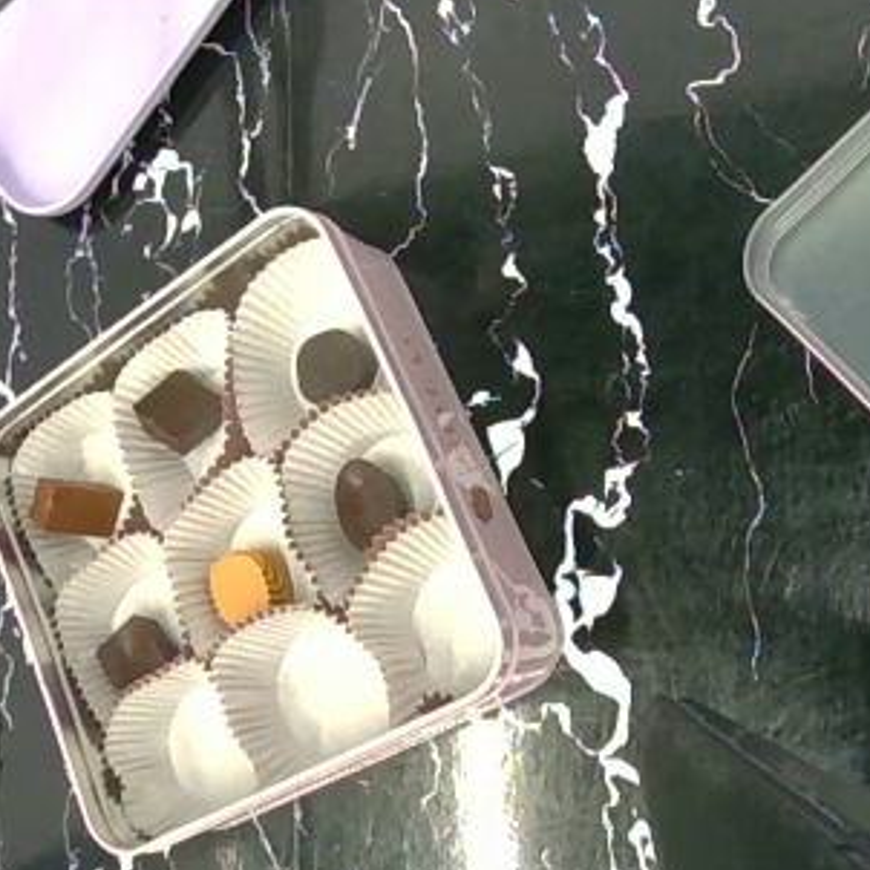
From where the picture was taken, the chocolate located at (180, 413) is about 18 inches away.
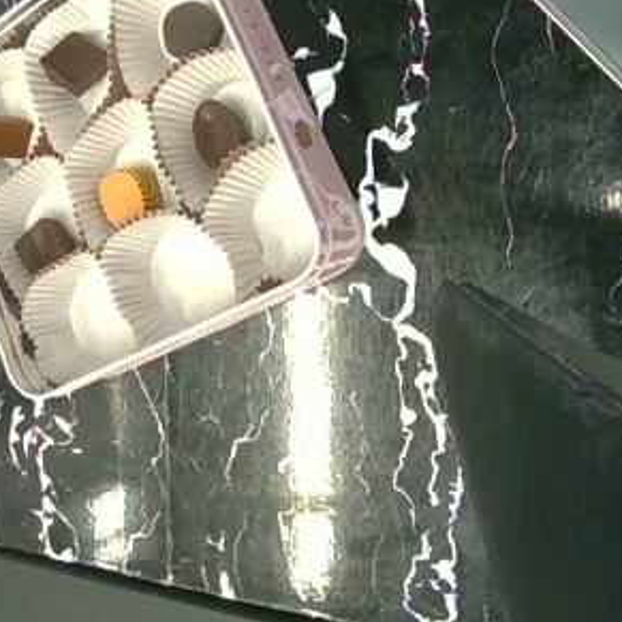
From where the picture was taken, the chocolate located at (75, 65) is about 17 inches away.
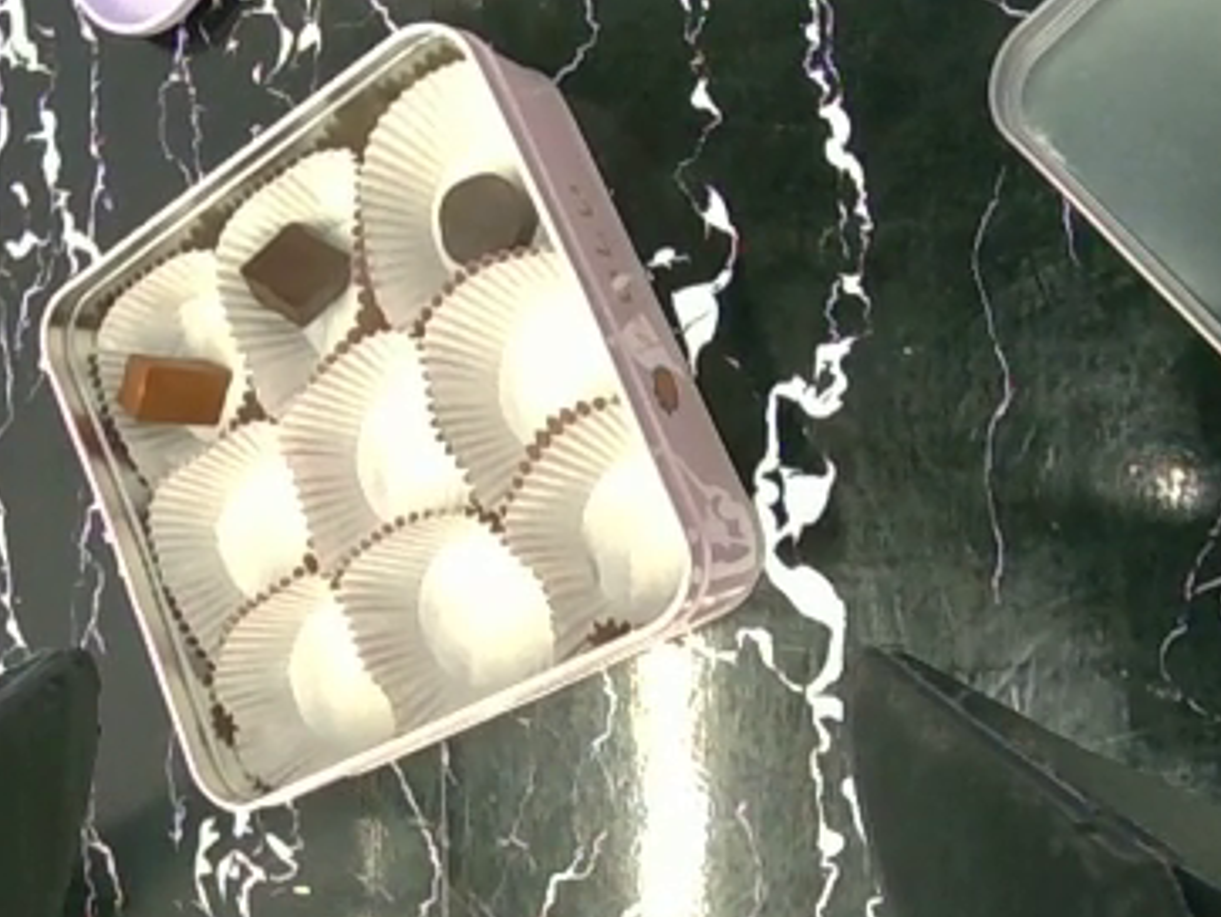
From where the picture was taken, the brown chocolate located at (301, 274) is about 17 inches away.
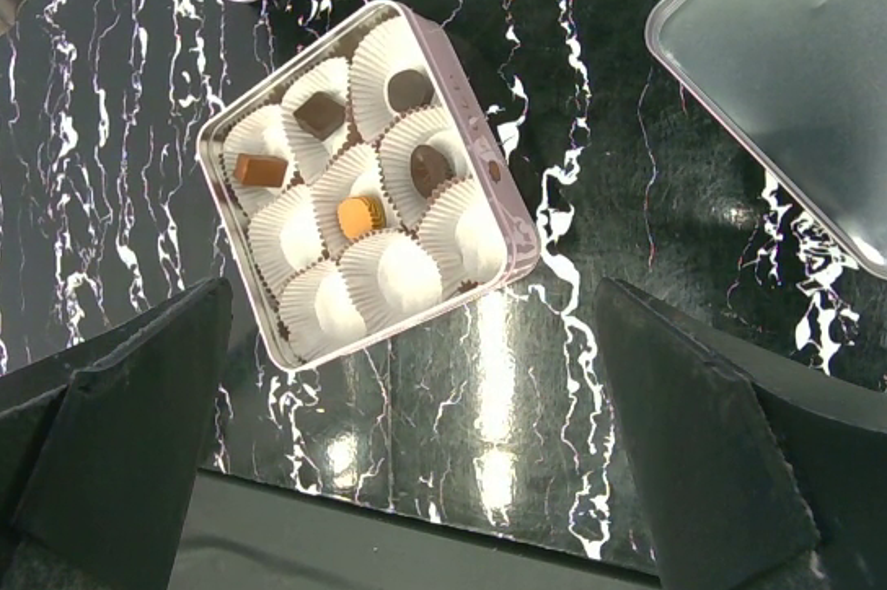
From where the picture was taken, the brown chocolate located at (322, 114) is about 17 inches away.
